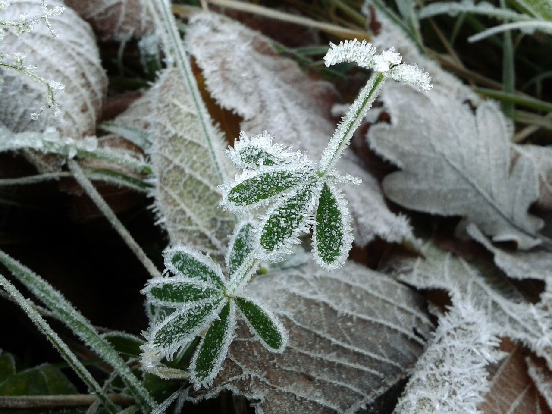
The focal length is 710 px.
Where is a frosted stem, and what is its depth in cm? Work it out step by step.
Location: (111, 217)
Edges: (68, 161), (158, 276)
Span in the image = √((158 − 68)² + (276 − 161)²) = 146 px
True span ≈ 2.8 cm
Distance from the camera = focal length × true span / span in the image = 710 × 2.8 / 146 = 13.6 cm
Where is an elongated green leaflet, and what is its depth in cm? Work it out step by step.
Location: (214, 346)
Edges: (195, 387), (233, 301)
Span in the image = √((233 − 195)² + (387 − 301)²) = 94 px
True span ≈ 1.5 cm
Distance from the camera = focal length × true span / span in the image = 710 × 1.5 / 94 = 11.3 cm
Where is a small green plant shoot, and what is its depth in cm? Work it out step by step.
Location: (266, 238)
Edges: (153, 370), (393, 50)
Span in the image = √((393 − 153)² + (370 − 50)²) = 400 px
True span ≈ 5.8 cm
Distance from the camera = focal length × true span / span in the image = 710 × 5.8 / 400 = 10.3 cm
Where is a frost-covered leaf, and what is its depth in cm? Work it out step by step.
Location: (284, 110)
Edges: (196, 16), (405, 238)
Span in the image = √((405 − 196)² + (238 − 16)²) = 305 px
True span ≈ 6.6 cm
Distance from the camera = focal length × true span / span in the image = 710 × 6.6 / 305 = 15.4 cm
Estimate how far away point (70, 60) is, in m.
0.146
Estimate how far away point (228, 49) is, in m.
0.155
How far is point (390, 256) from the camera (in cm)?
14.7
